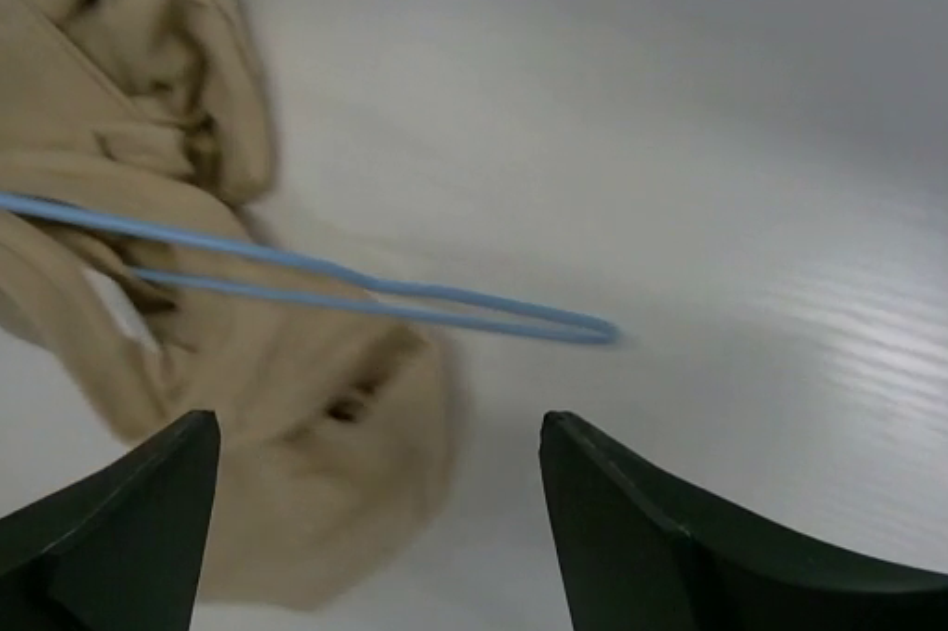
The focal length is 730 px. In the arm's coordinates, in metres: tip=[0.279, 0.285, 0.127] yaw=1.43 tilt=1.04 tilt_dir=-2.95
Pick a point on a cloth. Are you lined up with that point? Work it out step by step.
Cloth: pixel (95, 86)
Where the gripper would land if lowered vertically: (567, 407)
Gap right in the picture ≈ -0.180 m
Gap up in the picture ≈ 0.138 m
Picture right, in the arm's axes = (cos(yaw), sin(yaw)) = (cos(1.43), sin(1.43)) = (0.140, 0.990)
Picture up, in the arm's axes = (-sin(yaw), cos(yaw)) = (-0.990, 0.140)
Move = gap right · picture right + gap up · picture up = -0.180 · (0.140, 0.990) + 0.138 · (-0.990, 0.140) = (-0.162, -0.159) m
Goal = tip + move = (0.279, 0.285) + (-0.162, -0.159) = (0.117, 0.126) m
Distance to move = √((-0.162)² + (-0.159)²) = 0.227 m
Lined up (within 0.02 m)? 0.227 ≥ 0.02, so no
